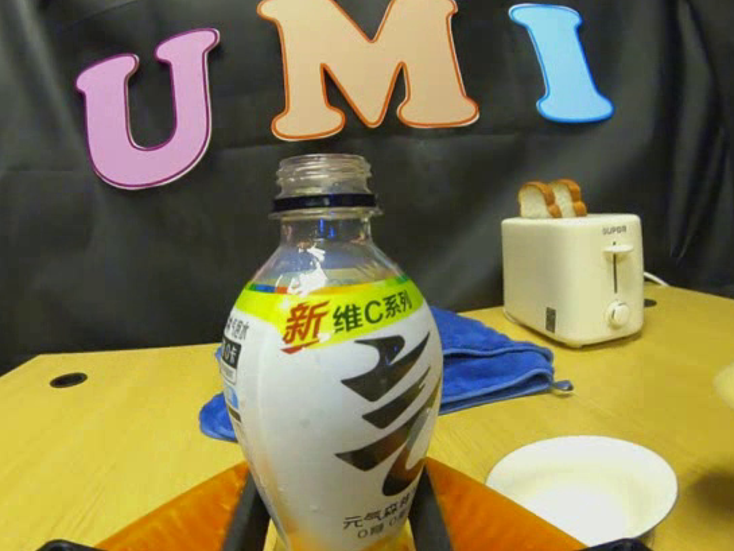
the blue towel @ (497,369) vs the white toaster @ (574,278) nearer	blue towel
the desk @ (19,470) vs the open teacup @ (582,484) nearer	open teacup
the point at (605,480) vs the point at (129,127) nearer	point at (605,480)
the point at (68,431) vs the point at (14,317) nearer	point at (68,431)
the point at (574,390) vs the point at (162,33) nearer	point at (574,390)
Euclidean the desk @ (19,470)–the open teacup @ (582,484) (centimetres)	40.8
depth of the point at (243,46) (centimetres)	60.8
